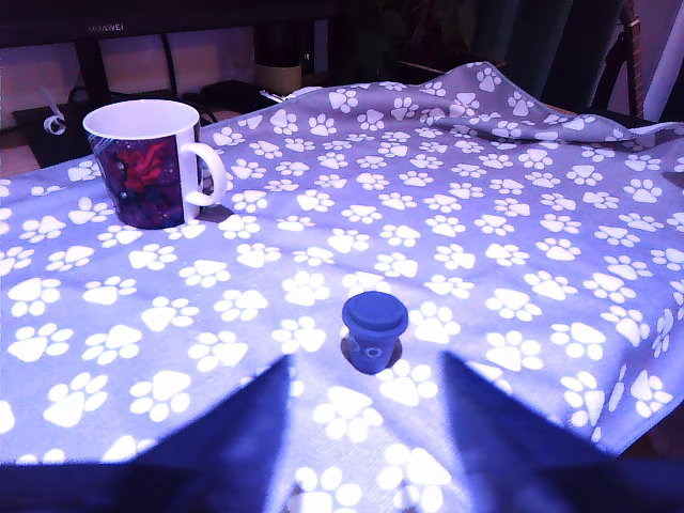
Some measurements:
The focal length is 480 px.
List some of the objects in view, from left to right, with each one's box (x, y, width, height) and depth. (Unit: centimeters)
paw print blanket: [0, 63, 684, 449]; 39.1 cm
white mug: [83, 99, 145, 130]; 34.4 cm
small blue toy cup: [342, 291, 66, 83]; 25.2 cm

